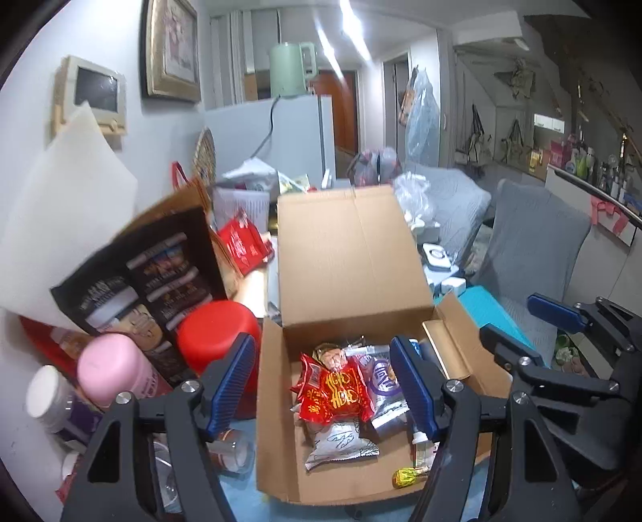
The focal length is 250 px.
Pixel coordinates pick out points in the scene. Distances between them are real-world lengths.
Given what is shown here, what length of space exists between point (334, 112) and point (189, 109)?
10.243 ft

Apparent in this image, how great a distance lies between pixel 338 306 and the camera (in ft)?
1.145

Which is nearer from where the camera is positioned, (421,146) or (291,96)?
(291,96)

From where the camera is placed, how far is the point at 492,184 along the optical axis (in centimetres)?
173.3

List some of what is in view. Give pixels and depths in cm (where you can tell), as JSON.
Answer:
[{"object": "dark snack box", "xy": [153, 273], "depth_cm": 25.8}, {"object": "white bottle", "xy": [48, 393]}, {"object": "grey chair", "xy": [534, 249]}, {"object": "red canister", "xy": [218, 333], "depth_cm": 24.4}, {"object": "open cardboard box", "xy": [277, 402], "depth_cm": 23.5}, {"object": "purple packet", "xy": [382, 377], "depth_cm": 26.8}]

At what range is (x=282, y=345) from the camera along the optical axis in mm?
316

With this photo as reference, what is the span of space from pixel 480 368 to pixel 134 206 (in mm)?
641

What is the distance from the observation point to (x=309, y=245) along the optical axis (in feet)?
1.296

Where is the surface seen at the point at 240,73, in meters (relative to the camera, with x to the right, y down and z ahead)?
(-0.474, -1.181, 1.060)

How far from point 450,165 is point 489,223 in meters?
0.571

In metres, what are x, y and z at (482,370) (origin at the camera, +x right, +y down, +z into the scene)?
(0.196, 0.119, 0.231)

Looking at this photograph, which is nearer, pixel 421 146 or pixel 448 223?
pixel 448 223

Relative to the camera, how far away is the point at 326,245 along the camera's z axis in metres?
0.395

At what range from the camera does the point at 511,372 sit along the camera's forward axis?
0.099 m

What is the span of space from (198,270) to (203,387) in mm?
260

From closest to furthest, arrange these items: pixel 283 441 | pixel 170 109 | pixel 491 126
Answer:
pixel 283 441
pixel 170 109
pixel 491 126

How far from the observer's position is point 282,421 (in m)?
0.224

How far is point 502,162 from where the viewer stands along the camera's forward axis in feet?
5.455
